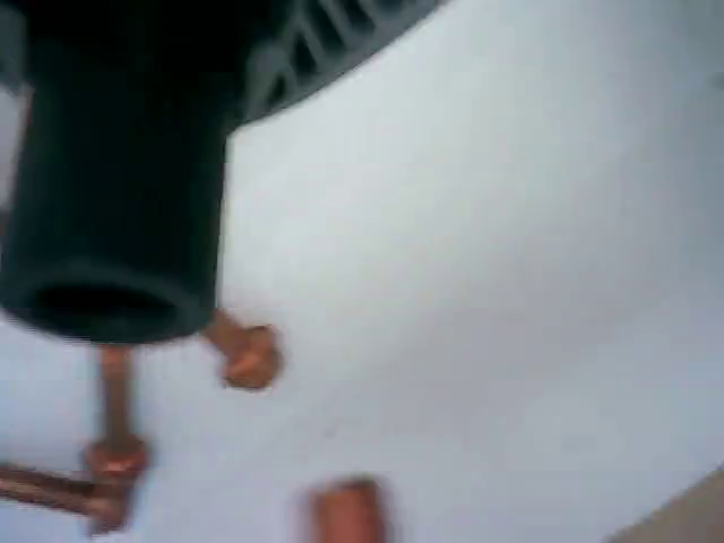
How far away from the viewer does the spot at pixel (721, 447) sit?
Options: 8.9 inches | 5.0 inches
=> 8.9 inches
